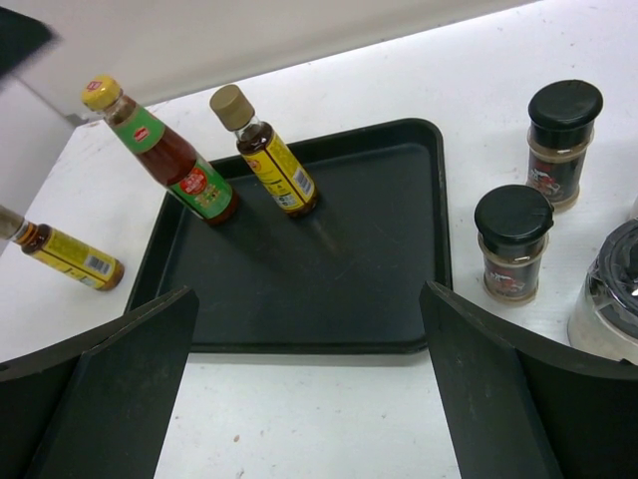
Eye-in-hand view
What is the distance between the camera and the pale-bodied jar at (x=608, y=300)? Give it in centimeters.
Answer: That's 18.7 centimeters.
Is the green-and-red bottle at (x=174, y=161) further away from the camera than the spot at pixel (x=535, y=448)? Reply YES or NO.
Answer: YES.
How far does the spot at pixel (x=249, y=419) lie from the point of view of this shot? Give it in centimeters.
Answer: 33.6 centimeters from the camera.
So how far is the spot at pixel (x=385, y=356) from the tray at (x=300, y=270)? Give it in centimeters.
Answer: Roughly 12.0 centimeters.
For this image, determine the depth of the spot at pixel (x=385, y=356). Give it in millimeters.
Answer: Depth: 318 millimeters.
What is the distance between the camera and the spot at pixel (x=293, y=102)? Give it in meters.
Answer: The camera is 0.528 meters from the spot at pixel (x=293, y=102).
